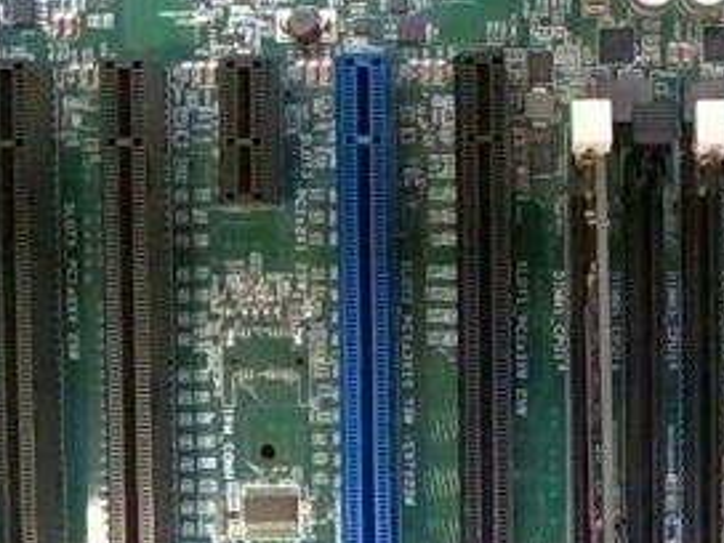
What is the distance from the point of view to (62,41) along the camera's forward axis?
7.83 inches

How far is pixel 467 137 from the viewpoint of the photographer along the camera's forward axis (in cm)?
17.9

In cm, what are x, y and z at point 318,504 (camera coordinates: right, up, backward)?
(-0.8, -4.2, -19.3)

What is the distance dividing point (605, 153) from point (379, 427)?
6.0 cm

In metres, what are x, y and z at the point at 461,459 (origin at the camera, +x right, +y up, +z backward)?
(0.017, -0.032, -0.181)

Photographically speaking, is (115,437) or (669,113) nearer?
(669,113)

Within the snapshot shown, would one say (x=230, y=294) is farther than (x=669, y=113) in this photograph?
Yes

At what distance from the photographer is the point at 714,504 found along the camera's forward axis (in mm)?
180

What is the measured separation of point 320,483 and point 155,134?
0.225 feet

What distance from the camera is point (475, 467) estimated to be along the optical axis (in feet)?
0.587

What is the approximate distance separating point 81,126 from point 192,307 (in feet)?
0.125

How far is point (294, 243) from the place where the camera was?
7.60 inches

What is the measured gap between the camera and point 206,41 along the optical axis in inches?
7.68

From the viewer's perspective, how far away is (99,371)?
19.7cm

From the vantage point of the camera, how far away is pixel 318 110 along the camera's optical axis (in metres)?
0.192

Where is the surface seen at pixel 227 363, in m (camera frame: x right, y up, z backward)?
(-0.024, -0.017, -0.195)

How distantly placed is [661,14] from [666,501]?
0.087 meters

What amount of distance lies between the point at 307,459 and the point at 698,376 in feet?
0.236

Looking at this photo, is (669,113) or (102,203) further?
(102,203)

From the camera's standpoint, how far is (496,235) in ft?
0.592
